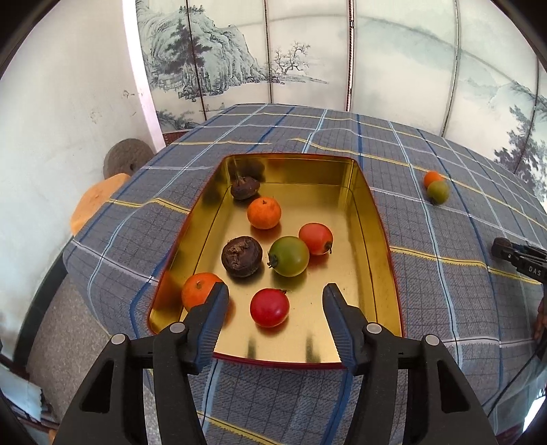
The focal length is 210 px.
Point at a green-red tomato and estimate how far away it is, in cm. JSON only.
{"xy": [287, 254], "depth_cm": 17.6}
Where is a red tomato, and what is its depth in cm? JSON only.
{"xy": [268, 303], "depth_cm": 15.0}
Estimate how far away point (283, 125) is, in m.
0.468
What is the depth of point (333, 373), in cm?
13.2
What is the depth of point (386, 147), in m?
0.385
